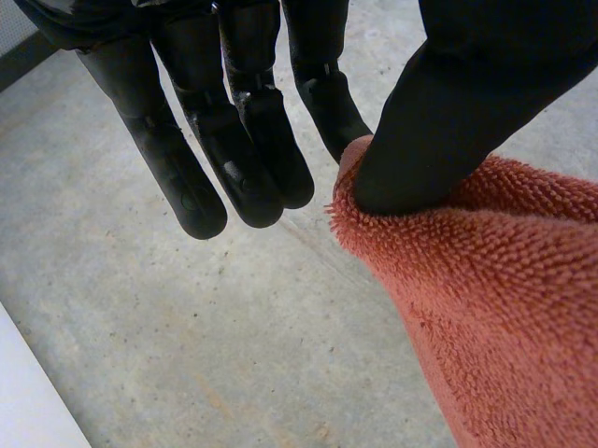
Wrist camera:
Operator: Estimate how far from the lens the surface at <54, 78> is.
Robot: 1138 millimetres
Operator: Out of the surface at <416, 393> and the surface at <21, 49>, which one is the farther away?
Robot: the surface at <21, 49>
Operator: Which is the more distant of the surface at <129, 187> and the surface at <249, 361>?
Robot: the surface at <129, 187>
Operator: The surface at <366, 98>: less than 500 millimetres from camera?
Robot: no
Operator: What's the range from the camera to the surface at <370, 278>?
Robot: 732 millimetres
